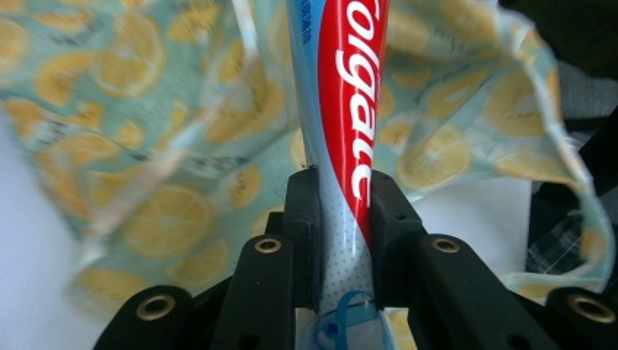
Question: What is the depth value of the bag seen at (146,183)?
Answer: 19.4 cm.

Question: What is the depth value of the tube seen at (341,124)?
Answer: 8.6 cm.

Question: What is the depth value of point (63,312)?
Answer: 16.1 cm.

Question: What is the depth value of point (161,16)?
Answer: 24.1 cm.

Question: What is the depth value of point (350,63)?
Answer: 8.5 cm.

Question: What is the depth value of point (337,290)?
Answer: 7.9 cm.

